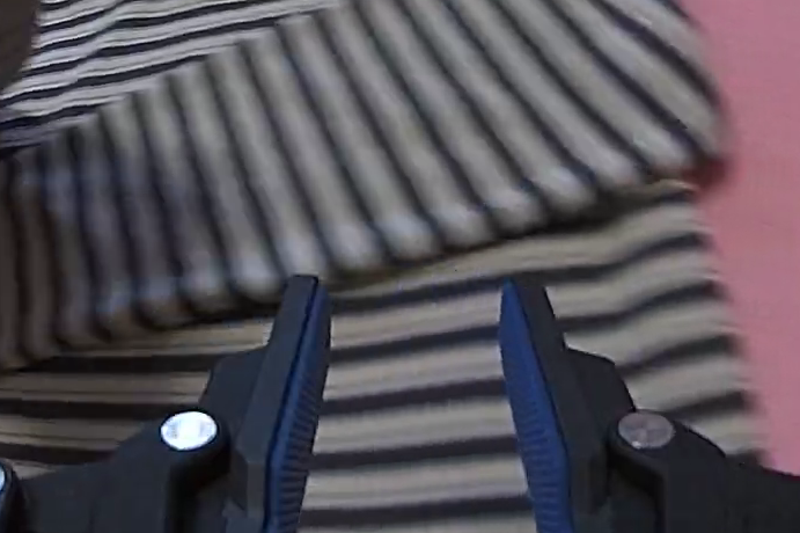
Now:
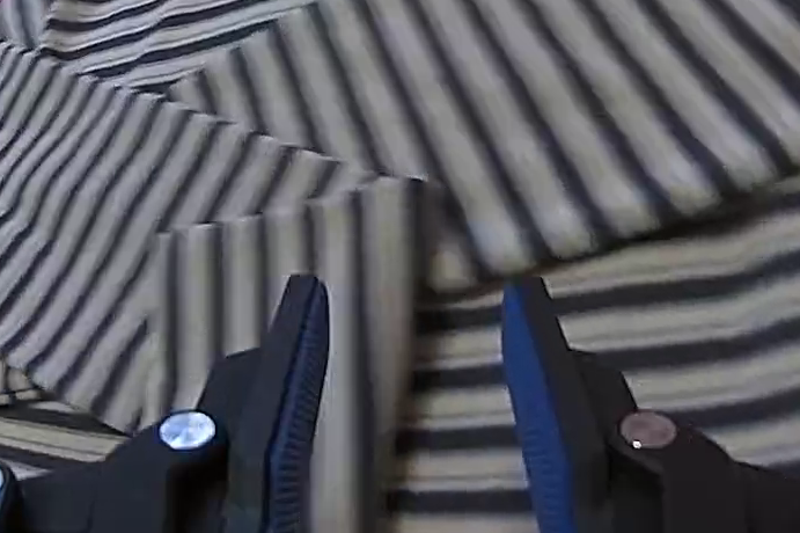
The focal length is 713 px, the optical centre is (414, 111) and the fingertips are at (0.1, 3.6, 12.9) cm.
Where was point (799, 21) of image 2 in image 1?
[663, 63]
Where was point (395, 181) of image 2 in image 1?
[311, 187]
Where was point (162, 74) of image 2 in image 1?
[95, 97]
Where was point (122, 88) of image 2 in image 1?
[55, 108]
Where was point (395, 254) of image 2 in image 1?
[314, 250]
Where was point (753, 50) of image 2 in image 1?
[622, 86]
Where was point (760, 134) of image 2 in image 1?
[628, 151]
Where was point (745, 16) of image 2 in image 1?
[615, 60]
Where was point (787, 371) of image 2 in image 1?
[655, 333]
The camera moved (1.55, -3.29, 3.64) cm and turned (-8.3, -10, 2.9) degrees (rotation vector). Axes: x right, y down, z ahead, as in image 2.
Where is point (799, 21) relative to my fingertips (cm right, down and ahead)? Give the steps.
Match in image 1: (663, 63)
Lens distortion: large, but it has little effect on this depth
With the camera's turn undone = (663, 63) rotated by (8.3, 10, -2.9) degrees = (815, -69)
Shift in y = -69 - 21 = -90 px
Pixels from centre = -69 - 111 = -180 px
Depth = (focal length * move down - pixels from centre * move ahead) / shift = (713 * (-3.29) - (-180) * 3.64) / (-90) = (-2345.77 - (-655.2)) / (-90) = -1690.57 / (-90) = 18.8 cm
Right of the camera ~ 11.4 cm
Down from the camera ~ -2.7 cm
Offset = (right, down, depth) - fingertips = (11.4, -2.7, 18.8) - (0.1, 3.6, 12.9) = (11.3, -6.3, 5.9) cm
Between the fingers? no
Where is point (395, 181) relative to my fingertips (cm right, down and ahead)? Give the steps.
Match in image 1: (311, 187)
Lens distortion: small
With the camera's turn undone = (311, 187) rotated by (8.3, 10, -2.9) degrees = (438, 85)
Shift in y = 85 - 181 = -96 px
Pixels from centre = 85 - 111 = -26 px
Depth = (focal length * move down - pixels from centre * move ahead) / shift = (713 * (-3.29) - (-26) * 3.64) / (-96) = (-2345.77 - (-94.64)) / (-96) = -2251.13 / (-96) = 23.4 cm
Right of the camera = (x - centre x) * depth / focal length = (395 - 414) * 23.4 / 713 = -0.6 cm
Down from the camera = (y - centre y) * depth / focal length = (181 - 111) * 23.4 / 713 = 2.3 cm
Offset = (right, down, depth) - fingertips = (-0.6, 2.3, 23.4) - (0.1, 3.6, 12.9) = (-0.7, -1.3, 10.5) cm
Between the fingers? no
